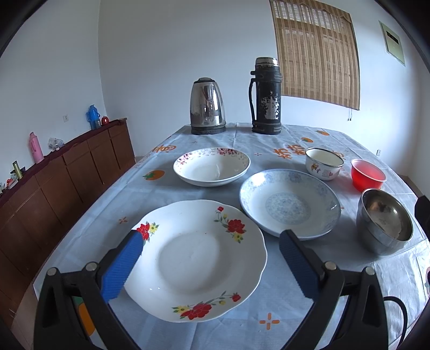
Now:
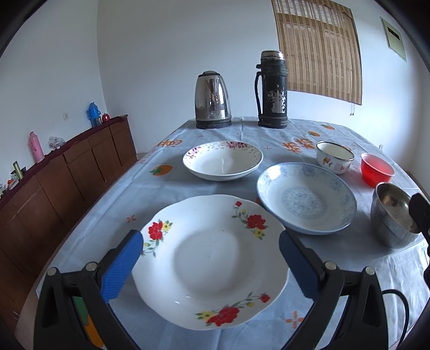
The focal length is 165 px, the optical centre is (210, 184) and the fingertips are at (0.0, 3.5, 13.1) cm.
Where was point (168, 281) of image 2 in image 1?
[152, 277]
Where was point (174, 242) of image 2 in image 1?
[159, 242]
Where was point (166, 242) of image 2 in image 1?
[152, 242]
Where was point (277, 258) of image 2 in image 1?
[253, 261]
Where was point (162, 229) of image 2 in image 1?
[149, 230]
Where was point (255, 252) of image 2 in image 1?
[233, 254]
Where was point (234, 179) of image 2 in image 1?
[220, 185]
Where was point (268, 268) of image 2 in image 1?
[243, 270]
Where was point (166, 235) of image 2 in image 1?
[152, 236]
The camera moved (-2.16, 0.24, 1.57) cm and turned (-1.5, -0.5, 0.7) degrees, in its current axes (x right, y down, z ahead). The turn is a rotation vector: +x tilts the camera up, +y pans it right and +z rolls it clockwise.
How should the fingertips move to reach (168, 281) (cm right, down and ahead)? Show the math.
Same point in image 1: (152, 277)
Lens distortion: too large to triangulate
Depth ≈ 15.5 cm
Right of the camera ≈ -4.5 cm
Down from the camera ≈ 10.7 cm
Offset = (right, down, depth) - fingertips = (-4.5, 10.7, 15.5) - (0.0, 3.5, 13.1) = (-4.5, 7.2, 2.4) cm
If I closed now, would that point be between the fingertips? no
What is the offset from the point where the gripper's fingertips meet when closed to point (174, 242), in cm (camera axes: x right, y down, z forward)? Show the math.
Same point in image 1: (159, 242)
Lens distortion: too large to triangulate
Depth ≈ 20.1 cm
Right of the camera ≈ -4.7 cm
Down from the camera ≈ 7.5 cm
Offset = (right, down, depth) - fingertips = (-4.7, 7.5, 20.1) - (0.0, 3.5, 13.1) = (-4.7, 4.0, 7.0) cm
If I closed now, would that point be between the fingertips? no
